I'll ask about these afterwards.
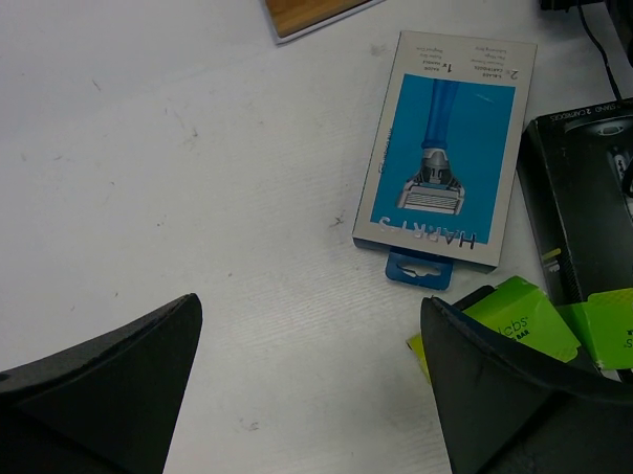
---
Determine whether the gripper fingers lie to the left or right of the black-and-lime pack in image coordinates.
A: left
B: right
A
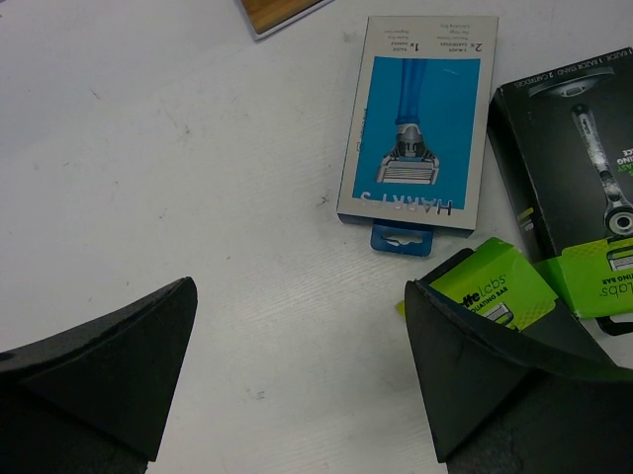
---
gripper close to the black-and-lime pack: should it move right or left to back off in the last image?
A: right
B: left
B
